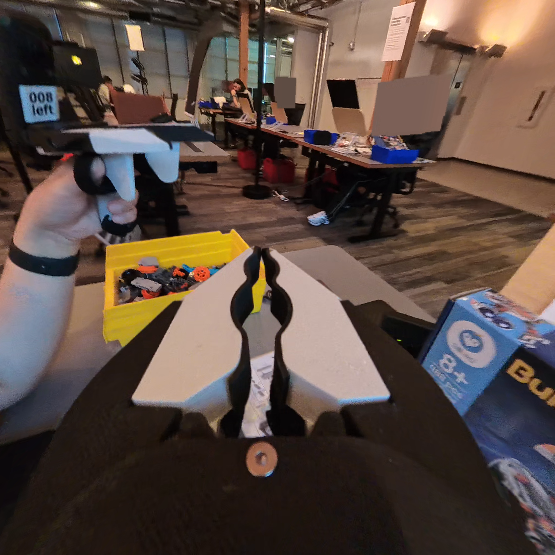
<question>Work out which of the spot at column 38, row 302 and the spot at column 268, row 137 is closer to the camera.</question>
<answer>the spot at column 38, row 302</answer>
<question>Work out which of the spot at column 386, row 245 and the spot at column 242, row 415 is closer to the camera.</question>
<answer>the spot at column 242, row 415</answer>
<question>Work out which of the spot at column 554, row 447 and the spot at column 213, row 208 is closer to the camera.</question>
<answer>the spot at column 554, row 447</answer>
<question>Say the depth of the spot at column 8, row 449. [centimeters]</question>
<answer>~30.1 cm</answer>
